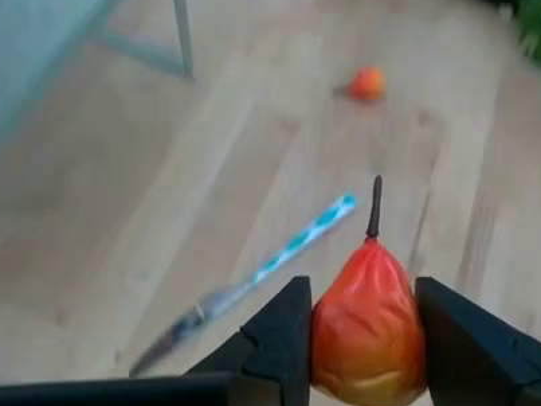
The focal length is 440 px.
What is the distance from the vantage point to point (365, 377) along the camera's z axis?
86 mm

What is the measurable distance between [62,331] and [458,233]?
34.1 centimetres

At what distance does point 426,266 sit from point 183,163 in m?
0.237

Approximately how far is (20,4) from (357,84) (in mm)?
291

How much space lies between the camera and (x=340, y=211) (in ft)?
1.259

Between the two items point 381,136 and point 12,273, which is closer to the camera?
point 12,273

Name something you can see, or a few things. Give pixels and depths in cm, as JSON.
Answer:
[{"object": "orange fruit", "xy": [364, 84], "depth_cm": 43.9}, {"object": "orange-red fruit", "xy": [365, 327], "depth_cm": 8.8}, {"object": "knife", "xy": [255, 282], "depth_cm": 35.7}]

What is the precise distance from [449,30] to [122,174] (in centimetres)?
40.7

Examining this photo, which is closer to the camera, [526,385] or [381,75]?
[526,385]

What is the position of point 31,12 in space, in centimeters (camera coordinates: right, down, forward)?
(-13.1, -10.5, 26.1)

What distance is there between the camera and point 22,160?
39.1cm

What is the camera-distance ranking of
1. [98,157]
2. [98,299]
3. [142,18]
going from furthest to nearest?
[142,18], [98,157], [98,299]

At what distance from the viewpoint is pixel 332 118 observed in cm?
43.8

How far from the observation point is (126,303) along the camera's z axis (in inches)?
13.64

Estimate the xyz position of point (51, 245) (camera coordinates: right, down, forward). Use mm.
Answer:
(-169, 33, 362)

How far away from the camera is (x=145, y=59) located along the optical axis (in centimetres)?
44.9

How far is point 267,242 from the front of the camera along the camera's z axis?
1.234ft

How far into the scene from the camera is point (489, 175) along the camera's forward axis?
42.6 cm
